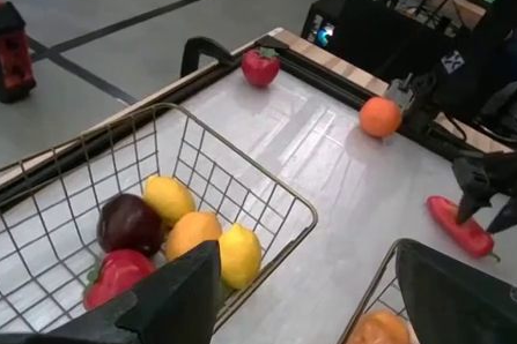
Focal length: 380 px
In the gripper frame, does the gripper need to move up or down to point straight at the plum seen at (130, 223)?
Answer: down
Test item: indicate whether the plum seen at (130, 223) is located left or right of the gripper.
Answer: left
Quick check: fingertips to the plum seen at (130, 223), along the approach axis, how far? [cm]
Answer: roughly 24.8 cm
